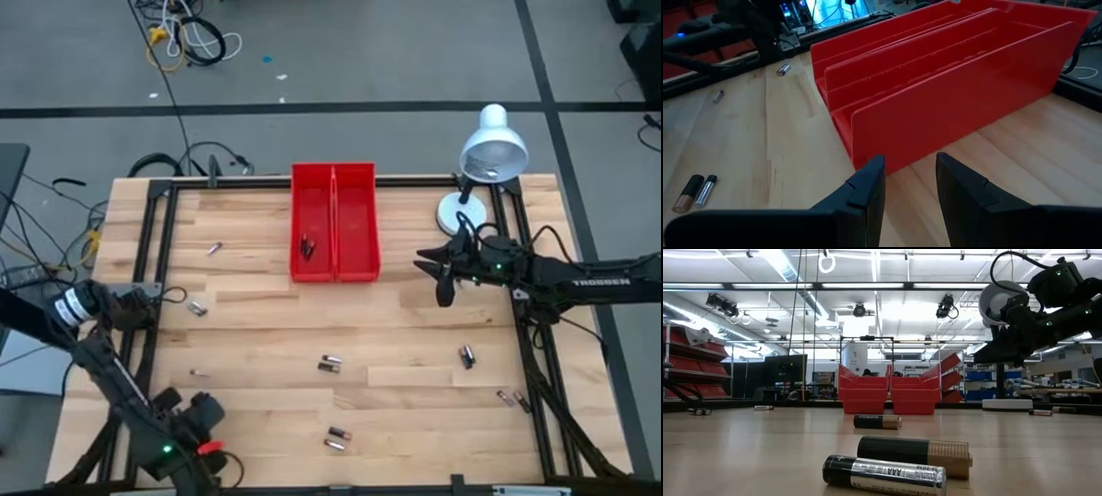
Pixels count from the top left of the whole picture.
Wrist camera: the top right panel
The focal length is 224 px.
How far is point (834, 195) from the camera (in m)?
0.066
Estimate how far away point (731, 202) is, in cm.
25.8
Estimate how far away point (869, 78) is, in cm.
26.9
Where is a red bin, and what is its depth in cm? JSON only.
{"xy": [938, 89], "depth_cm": 20.1}
